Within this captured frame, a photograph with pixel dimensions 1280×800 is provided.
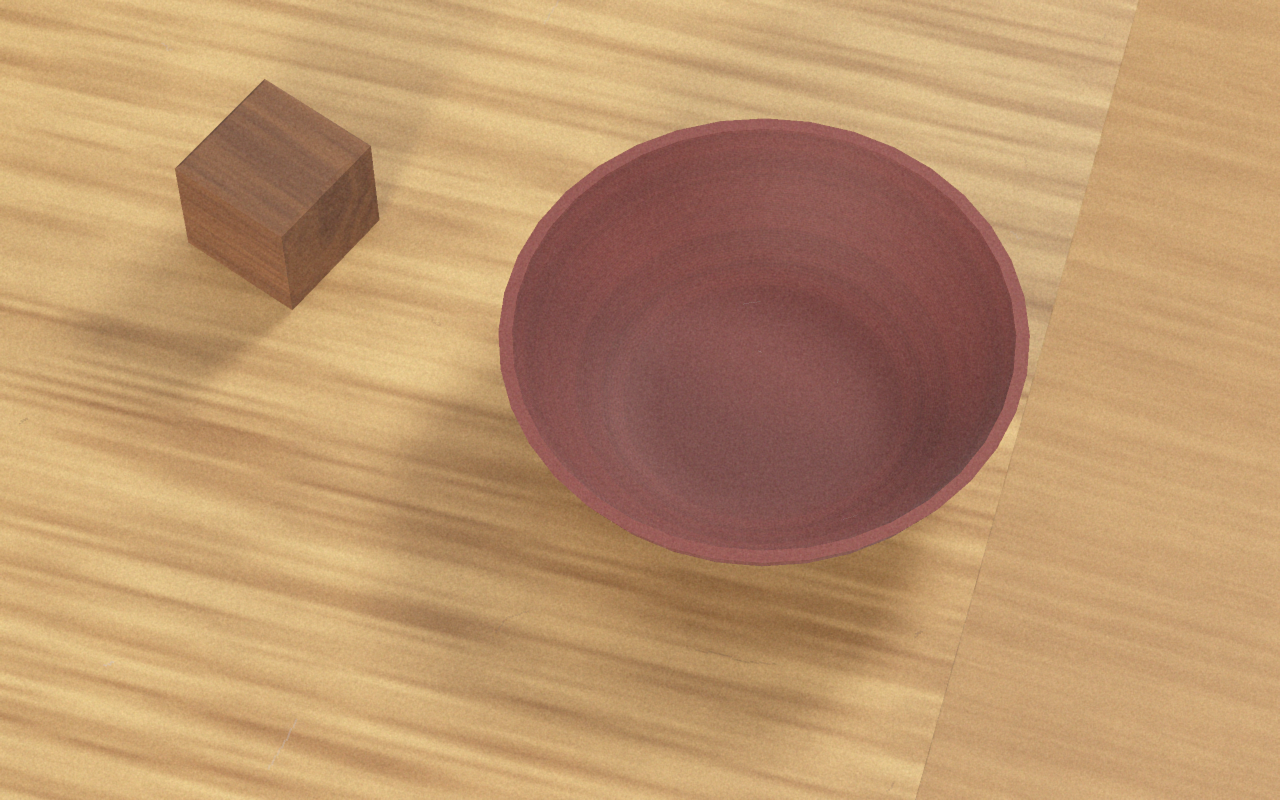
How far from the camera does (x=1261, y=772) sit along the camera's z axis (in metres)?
1.814

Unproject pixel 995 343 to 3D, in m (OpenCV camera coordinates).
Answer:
(0.079, -0.013, 0.961)

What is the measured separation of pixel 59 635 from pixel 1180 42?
115.3cm

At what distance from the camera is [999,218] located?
1009 mm

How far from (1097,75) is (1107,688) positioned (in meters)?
0.835

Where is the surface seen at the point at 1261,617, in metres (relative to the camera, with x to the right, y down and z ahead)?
(0.266, 0.093, 1.854)

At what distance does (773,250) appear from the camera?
0.994 meters

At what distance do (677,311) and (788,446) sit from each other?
0.044m

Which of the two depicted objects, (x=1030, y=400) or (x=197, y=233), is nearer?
(x=197, y=233)

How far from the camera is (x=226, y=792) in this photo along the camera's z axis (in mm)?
932

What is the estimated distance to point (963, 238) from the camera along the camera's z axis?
0.973 metres

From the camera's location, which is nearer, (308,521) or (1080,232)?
(308,521)

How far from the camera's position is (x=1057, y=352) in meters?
1.928

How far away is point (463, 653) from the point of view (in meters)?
0.949

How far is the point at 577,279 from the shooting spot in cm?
97.9

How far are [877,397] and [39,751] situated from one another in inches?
8.00

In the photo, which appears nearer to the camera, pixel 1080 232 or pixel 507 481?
pixel 507 481
